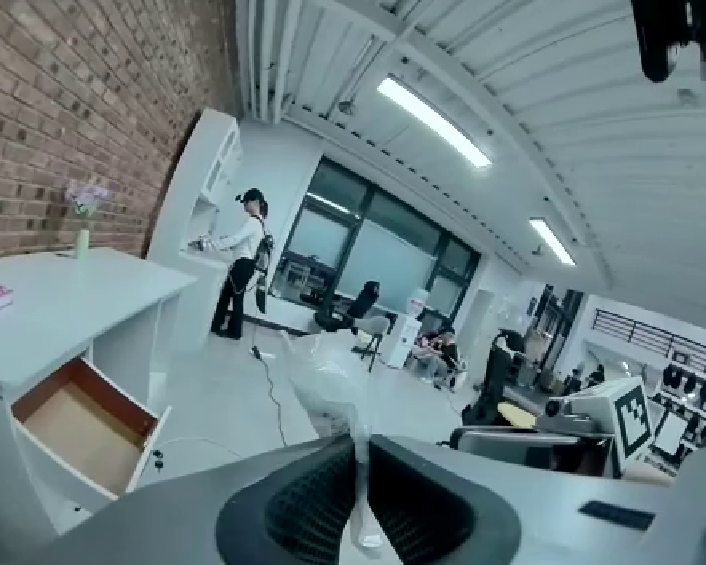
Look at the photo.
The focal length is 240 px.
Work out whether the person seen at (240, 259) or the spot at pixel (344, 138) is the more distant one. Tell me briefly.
It would be the spot at pixel (344, 138).
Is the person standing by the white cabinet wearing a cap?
Yes, a dark cap
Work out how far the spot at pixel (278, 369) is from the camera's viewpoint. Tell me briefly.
It's about 2.24 meters away.
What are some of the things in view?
Gripper, clear plastic bag, desk, drawer, flowers, vase, people, chairs, windows, ceiling lights
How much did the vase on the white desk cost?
Can't tell from the photo
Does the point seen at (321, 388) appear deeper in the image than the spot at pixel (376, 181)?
no
